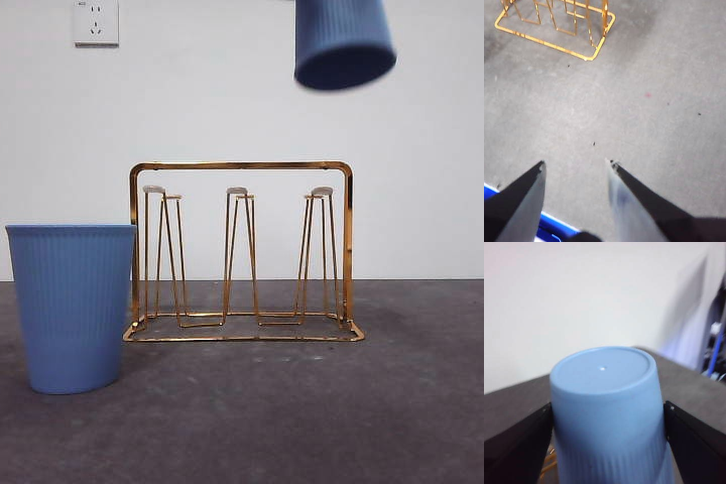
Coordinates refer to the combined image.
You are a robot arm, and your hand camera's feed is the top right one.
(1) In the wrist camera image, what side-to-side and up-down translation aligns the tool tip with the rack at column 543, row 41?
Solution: Left: 7.2 centimetres, up: 3.0 centimetres.
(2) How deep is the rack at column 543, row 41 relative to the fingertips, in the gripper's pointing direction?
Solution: About 41.2 centimetres.
